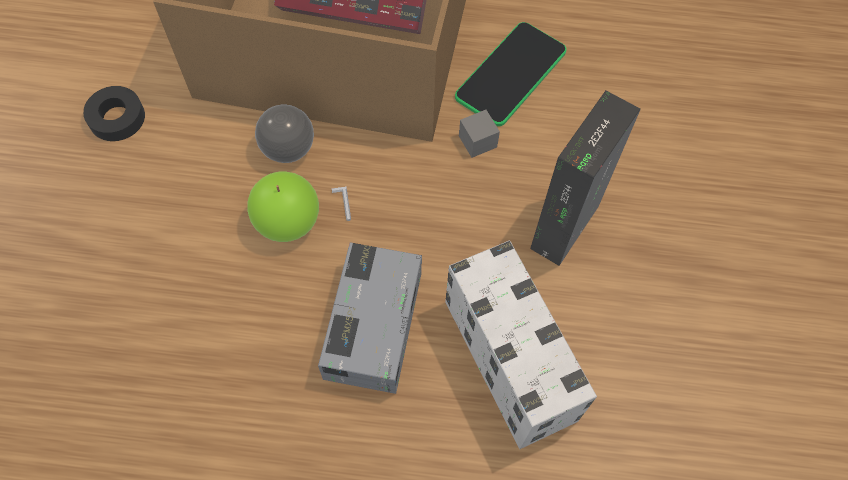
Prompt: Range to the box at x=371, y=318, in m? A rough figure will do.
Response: 0.84 m.

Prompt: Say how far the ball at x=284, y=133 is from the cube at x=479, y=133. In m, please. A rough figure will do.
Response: 0.22 m.

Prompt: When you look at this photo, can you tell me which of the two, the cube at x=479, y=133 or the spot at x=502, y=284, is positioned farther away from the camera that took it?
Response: The cube at x=479, y=133.

